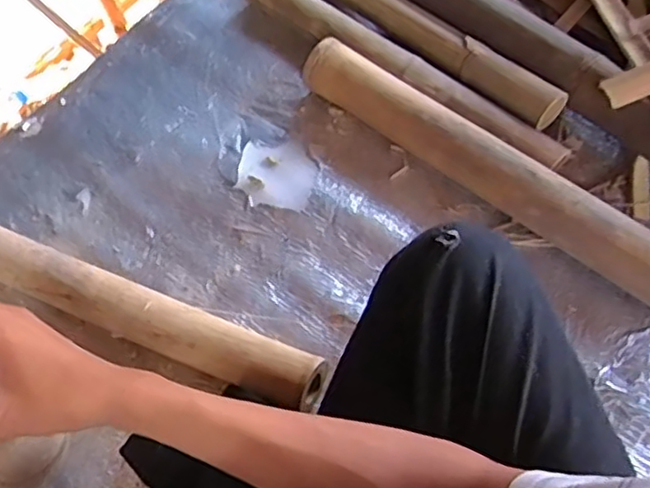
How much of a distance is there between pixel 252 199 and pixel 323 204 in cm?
8.7

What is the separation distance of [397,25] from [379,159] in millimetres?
198

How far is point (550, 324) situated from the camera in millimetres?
524

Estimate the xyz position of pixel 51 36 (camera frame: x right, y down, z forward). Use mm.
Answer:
(-655, -497, 1594)

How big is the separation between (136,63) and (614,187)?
2.189 ft

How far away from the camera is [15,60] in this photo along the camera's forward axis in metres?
1.534

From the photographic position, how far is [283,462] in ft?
1.517

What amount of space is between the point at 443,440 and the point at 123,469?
355 millimetres

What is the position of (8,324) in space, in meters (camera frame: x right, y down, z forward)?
(-0.219, 0.056, 0.461)

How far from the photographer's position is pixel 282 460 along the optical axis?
462mm

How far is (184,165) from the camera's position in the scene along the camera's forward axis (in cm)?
83.7

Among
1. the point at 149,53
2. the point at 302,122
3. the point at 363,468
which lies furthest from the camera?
the point at 149,53

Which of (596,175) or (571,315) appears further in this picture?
(596,175)

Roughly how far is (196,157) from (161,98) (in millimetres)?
122

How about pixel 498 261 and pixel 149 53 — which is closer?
pixel 498 261

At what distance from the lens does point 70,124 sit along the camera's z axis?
886mm

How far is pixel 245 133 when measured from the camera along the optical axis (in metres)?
0.854

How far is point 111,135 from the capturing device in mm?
864

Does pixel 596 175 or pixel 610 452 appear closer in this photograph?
pixel 610 452

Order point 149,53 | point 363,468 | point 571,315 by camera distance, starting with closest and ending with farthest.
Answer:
point 363,468 → point 571,315 → point 149,53

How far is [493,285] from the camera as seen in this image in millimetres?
521

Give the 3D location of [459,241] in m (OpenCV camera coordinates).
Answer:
(0.109, -0.002, 0.534)

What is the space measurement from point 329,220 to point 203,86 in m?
0.284
